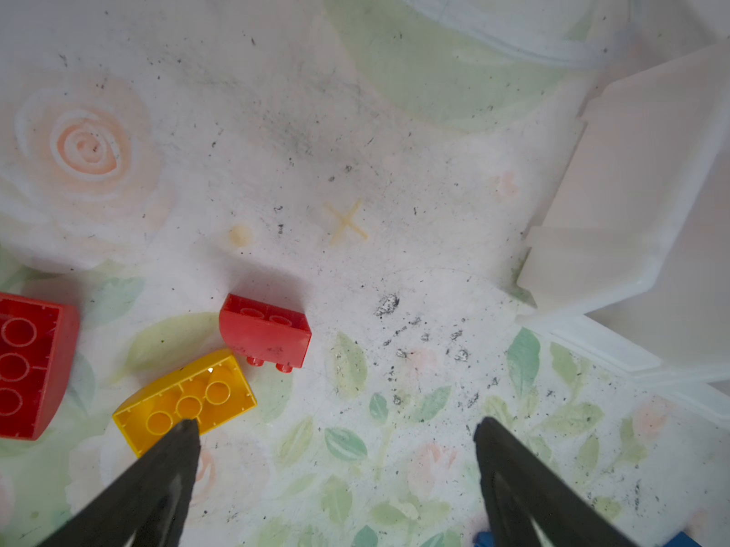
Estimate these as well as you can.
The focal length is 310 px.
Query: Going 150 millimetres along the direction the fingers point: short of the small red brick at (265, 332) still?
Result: no
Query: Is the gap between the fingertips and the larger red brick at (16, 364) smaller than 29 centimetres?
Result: yes
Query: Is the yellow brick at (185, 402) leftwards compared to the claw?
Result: yes
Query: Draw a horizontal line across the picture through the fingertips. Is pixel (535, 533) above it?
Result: no
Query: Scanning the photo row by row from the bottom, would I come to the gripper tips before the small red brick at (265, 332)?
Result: yes
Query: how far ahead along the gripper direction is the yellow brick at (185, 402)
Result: ~0.052 metres
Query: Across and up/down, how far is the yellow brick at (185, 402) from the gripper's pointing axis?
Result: 0.082 metres left; 0.046 metres down
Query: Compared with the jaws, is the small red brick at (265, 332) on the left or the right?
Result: left
